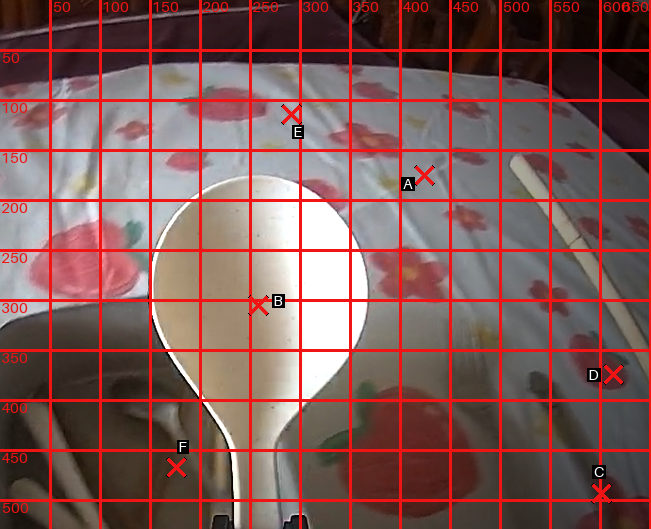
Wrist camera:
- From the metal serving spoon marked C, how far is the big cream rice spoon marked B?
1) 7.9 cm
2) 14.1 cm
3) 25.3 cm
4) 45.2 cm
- 3
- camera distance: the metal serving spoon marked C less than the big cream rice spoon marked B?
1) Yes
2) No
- 2
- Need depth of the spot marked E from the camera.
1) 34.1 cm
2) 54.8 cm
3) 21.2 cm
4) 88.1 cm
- 2
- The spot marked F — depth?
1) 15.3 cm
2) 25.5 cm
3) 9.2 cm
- 2
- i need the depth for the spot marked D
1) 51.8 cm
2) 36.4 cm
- 2
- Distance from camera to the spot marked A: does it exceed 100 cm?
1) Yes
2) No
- 2
